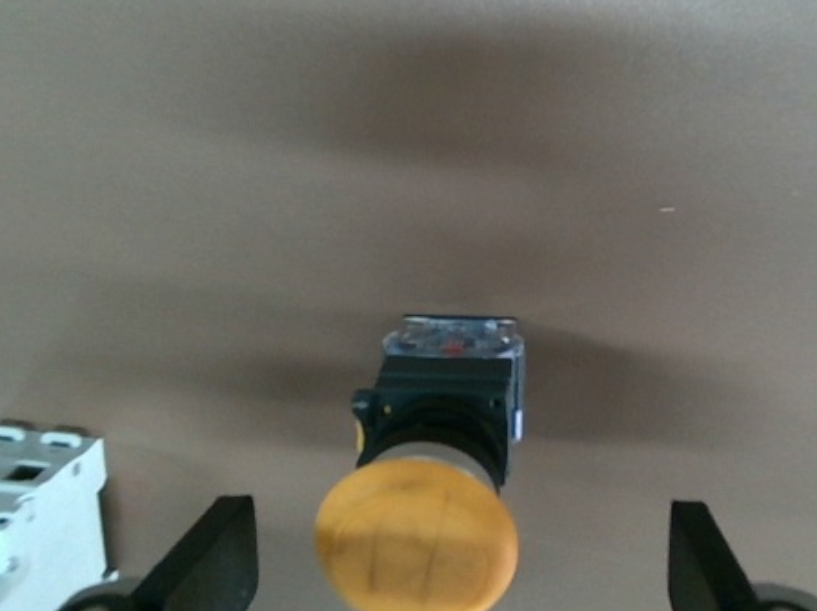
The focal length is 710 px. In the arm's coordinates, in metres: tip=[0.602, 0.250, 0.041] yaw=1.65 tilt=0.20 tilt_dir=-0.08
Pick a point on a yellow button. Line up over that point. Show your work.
Yellow button: at (417, 542)
Going straight down, the gripper lands at: (469, 519)
Error right in the image ≈ -0.007 m
Error up in the image ≈ 0.018 m (measured in the arm's xy plane; from this camera angle, the point appears below the landing spot)
Image right, in the arm's axes = (cos(yaw), sin(yaw)) = (cos(1.65), sin(1.65)) = (-0.079, 0.997)
Image up, in the arm's axes = (-sin(yaw), cos(yaw)) = (-0.997, -0.079)
Move = error right · image right + error up · image up = -0.007 · (-0.079, 0.997) + 0.018 · (-0.997, -0.079) = (-0.017, -0.008) m
Target = tip + move = (0.602, 0.250) + (-0.017, -0.008) = (0.585, 0.242) m
Distance to move = √((-0.017)² + (-0.008)²) = 0.019 m
Lined up already (within 0.02 m)? 0.019 < 0.02, so yes
